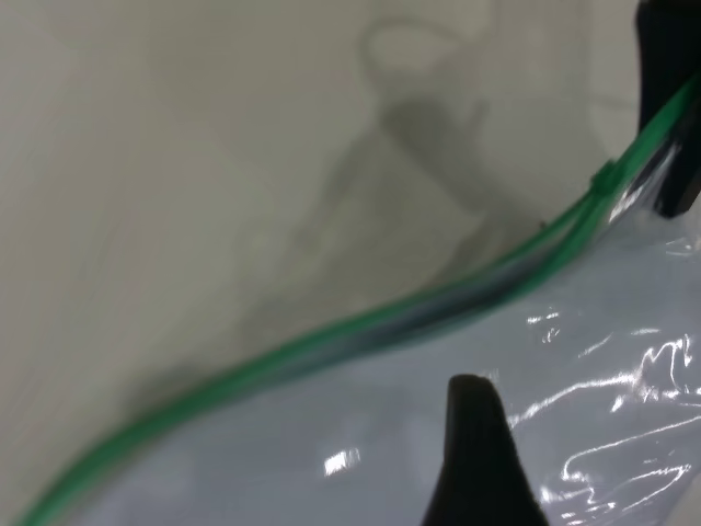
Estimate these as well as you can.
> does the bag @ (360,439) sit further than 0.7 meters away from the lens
no
